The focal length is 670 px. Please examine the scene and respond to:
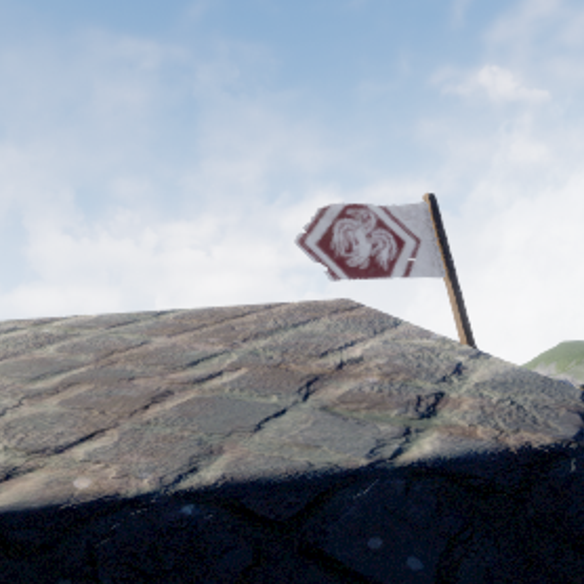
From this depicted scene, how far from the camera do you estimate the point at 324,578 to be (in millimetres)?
1080

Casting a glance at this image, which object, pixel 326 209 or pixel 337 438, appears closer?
pixel 337 438

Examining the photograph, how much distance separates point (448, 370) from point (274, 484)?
0.69 metres

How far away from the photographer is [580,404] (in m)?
1.47

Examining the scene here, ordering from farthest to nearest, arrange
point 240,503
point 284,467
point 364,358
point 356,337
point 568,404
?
1. point 356,337
2. point 364,358
3. point 568,404
4. point 284,467
5. point 240,503

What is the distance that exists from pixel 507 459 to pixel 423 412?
191 mm

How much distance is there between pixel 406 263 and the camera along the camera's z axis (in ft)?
42.5

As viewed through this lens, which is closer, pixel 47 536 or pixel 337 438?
pixel 47 536

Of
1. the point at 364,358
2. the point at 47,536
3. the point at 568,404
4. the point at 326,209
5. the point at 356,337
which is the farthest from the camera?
the point at 326,209

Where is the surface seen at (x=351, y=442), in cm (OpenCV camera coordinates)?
(9, 24, 124)

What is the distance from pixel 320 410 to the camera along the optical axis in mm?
1390

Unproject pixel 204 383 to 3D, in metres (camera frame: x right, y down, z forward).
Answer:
(-0.20, 0.19, 1.54)

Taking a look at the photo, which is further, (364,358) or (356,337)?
(356,337)

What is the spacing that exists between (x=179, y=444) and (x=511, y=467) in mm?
536

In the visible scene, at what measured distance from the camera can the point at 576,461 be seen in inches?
49.7

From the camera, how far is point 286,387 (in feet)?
5.00

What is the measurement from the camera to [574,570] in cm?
121

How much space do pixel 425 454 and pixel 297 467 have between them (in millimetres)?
218

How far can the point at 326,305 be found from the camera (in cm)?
242

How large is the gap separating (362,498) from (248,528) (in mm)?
182

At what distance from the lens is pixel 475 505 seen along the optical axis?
46.7 inches

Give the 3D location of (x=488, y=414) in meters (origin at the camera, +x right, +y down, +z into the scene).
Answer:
(0.35, 0.21, 1.40)

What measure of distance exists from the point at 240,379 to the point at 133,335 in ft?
1.71
